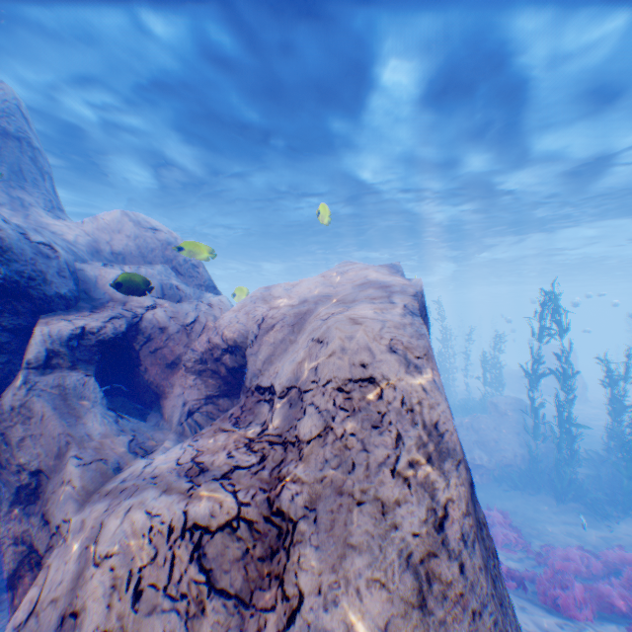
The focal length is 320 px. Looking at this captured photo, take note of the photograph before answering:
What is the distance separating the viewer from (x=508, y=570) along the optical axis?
310 inches

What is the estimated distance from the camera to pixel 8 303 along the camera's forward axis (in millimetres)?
4277

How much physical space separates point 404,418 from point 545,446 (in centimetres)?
1751

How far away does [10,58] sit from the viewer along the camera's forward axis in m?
8.45

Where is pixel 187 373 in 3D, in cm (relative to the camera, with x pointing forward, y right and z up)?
(528, -215, -96)

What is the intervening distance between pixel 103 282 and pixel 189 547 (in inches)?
191

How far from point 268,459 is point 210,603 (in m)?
1.09

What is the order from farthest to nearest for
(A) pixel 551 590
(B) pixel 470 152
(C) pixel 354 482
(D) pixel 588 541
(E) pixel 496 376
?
1. (E) pixel 496 376
2. (B) pixel 470 152
3. (D) pixel 588 541
4. (A) pixel 551 590
5. (C) pixel 354 482

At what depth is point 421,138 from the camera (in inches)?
462

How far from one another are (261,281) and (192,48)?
1658 inches

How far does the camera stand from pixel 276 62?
27.7ft

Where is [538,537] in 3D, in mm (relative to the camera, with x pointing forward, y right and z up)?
(10773, 7592, -7558)

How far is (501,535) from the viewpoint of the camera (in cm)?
1030

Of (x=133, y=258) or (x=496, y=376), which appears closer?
(x=133, y=258)

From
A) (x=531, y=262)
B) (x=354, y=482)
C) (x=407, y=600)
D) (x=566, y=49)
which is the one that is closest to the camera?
(x=407, y=600)

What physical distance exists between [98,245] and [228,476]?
643 centimetres

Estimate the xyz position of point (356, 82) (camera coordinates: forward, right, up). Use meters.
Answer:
(9.09, 1.18, 6.72)

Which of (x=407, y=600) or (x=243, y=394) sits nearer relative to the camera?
(x=407, y=600)

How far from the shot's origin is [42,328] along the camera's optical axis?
169 inches

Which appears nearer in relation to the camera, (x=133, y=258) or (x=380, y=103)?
(x=133, y=258)

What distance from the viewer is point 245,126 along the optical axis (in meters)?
11.2

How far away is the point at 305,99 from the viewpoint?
385 inches

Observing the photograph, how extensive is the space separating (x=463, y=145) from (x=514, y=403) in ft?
46.9
